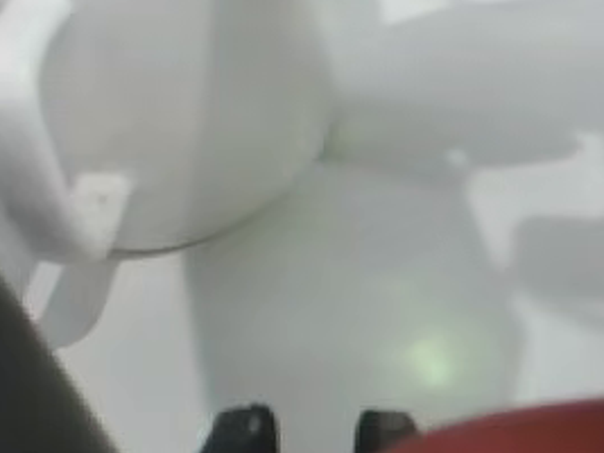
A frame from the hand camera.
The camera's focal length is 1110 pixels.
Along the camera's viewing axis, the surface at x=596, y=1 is 12.2 inches out.
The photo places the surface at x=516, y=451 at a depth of 2.8 inches.
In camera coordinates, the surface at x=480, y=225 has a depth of 10.1 inches.
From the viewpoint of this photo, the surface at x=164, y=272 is 10.5 inches away.
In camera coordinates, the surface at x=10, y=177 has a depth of 8.4 inches.
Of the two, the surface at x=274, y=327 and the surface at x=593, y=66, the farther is the surface at x=593, y=66.
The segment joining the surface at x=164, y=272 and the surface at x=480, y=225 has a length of 3.0 inches.
